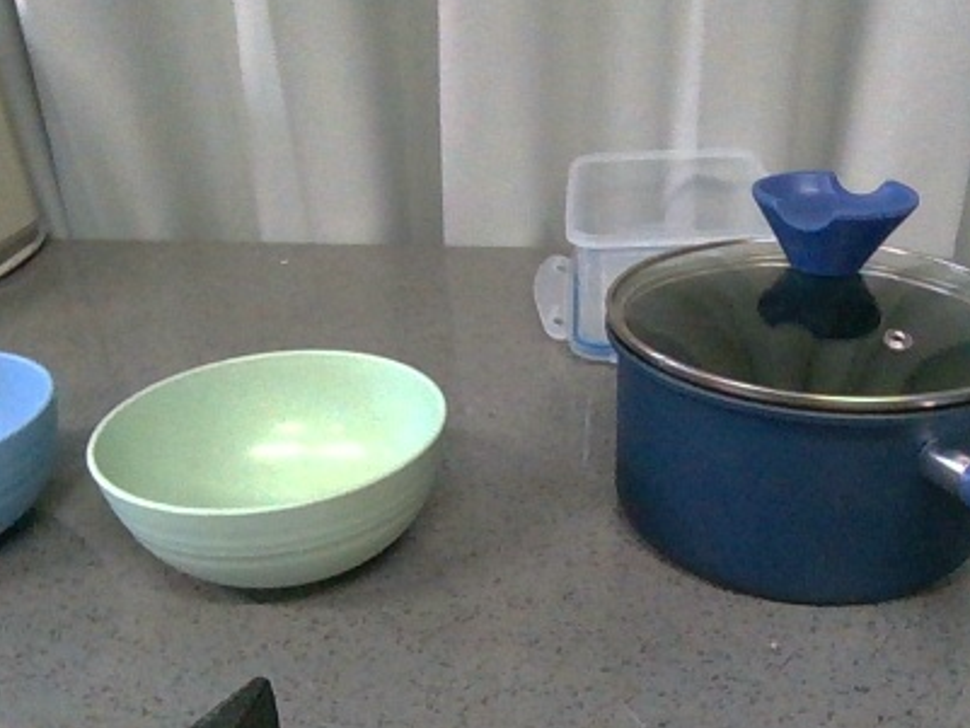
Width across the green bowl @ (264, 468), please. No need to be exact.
13 centimetres

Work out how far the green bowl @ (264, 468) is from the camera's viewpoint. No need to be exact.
43 centimetres

